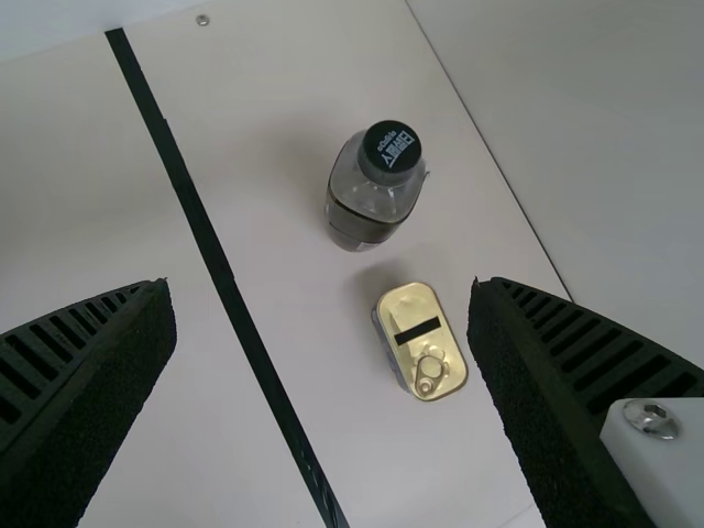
Measured from the camera, the surface at (569, 171) is 38 cm away.
The surface at (597, 323) lies at roughly 9 cm from the camera.
Looking through the camera, the surface at (227, 169) is about 43 cm away.
The distance between the lens and the surface at (683, 64) is 26 cm.
